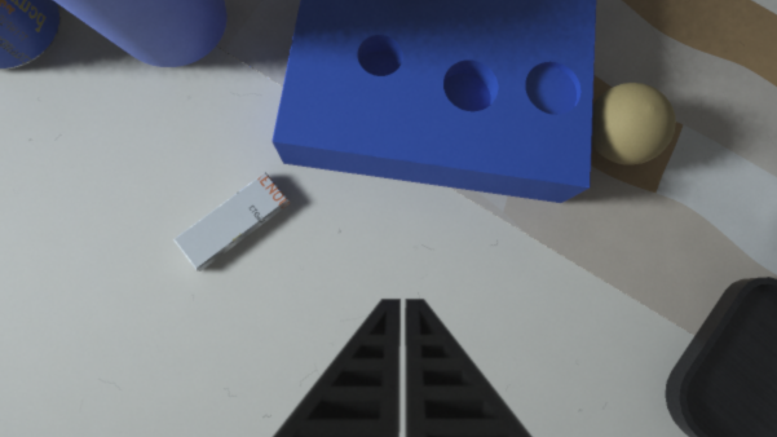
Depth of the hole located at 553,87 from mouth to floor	5 millimeters
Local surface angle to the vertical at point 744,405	90 degrees
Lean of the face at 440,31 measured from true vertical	90 degrees
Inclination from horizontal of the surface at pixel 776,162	0 degrees
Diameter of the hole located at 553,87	28 millimeters
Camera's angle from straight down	10 degrees
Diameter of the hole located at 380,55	22 millimeters
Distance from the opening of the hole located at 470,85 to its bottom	15 millimeters
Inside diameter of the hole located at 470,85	27 millimeters
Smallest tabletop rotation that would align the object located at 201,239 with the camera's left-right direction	40 degrees
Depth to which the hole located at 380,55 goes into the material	17 millimeters
